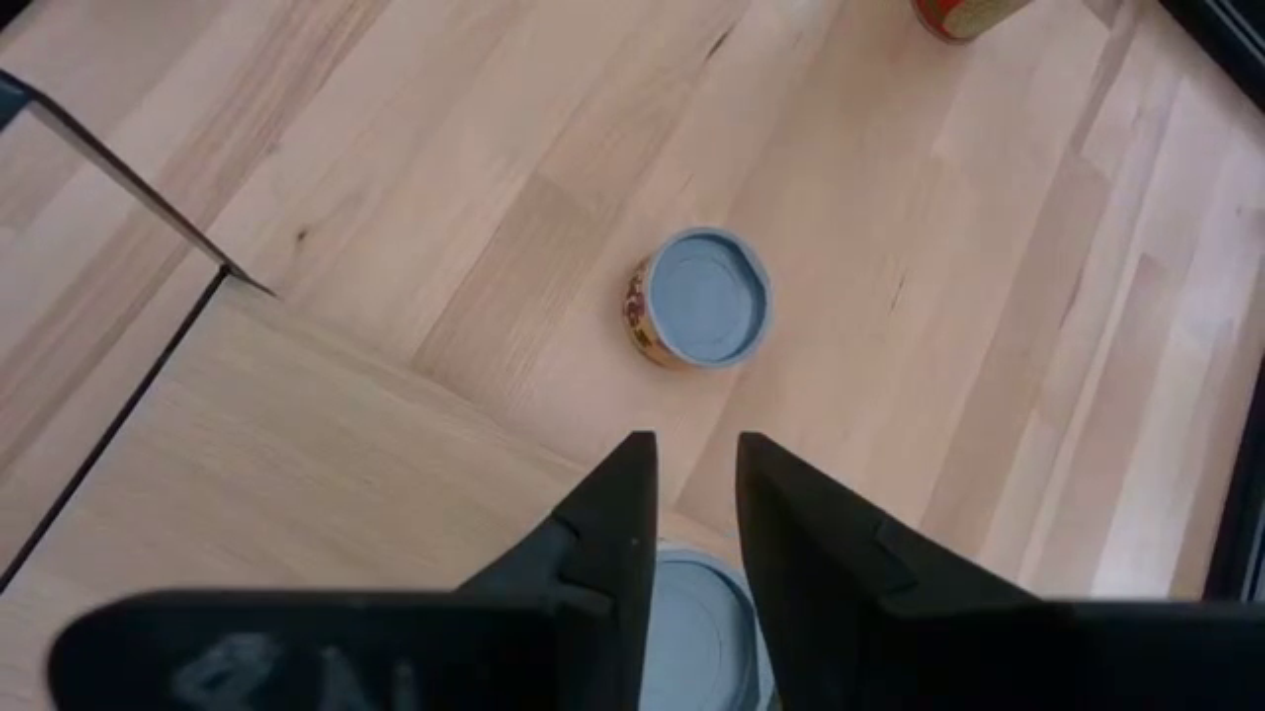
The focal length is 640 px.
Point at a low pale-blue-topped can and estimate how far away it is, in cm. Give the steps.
Location: (696, 299)
Endpoints: (624, 302), (769, 295)
Size in pixels = sqrt((769 - 624)^2 + (302 - 295)^2) = 145 px
Physical size: about 6.9 cm
Depth = focal length * physical size / size in pixels = 640 * 6.9 / 145 = 30.5 cm
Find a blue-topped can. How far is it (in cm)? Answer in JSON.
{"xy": [690, 623], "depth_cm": 17.2}
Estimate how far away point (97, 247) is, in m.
0.24
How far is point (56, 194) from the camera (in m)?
0.24
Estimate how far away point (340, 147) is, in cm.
27.5
